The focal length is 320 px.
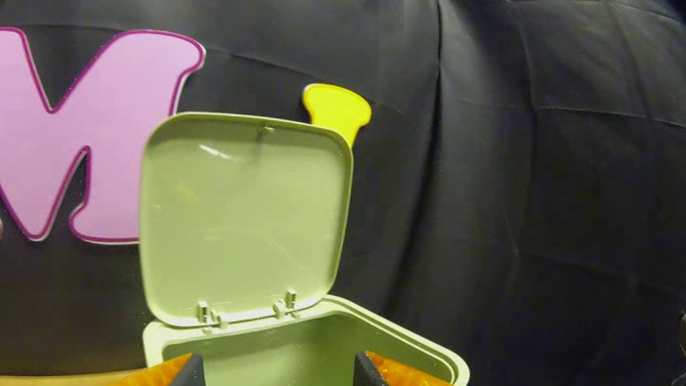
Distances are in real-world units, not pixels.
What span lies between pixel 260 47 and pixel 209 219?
293 mm

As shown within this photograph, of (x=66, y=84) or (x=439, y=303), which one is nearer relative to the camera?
(x=66, y=84)

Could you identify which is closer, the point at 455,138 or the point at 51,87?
the point at 51,87

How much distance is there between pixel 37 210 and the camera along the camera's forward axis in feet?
0.74

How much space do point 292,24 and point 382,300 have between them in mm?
630

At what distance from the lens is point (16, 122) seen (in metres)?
0.19

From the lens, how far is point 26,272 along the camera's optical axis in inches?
8.70

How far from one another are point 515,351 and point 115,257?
0.84 m

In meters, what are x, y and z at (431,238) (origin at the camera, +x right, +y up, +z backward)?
(0.199, -0.109, -0.669)

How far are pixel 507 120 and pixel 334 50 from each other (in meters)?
0.38

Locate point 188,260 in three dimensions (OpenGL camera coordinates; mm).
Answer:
(-120, -60, -218)

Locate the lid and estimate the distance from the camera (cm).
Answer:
[242, 220], 24.4 cm

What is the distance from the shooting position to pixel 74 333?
0.908 ft

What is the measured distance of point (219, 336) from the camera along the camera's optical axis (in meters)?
0.22

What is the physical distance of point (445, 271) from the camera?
0.66 m

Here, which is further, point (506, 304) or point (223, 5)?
point (506, 304)

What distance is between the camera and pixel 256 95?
387 mm

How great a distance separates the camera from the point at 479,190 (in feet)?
2.02
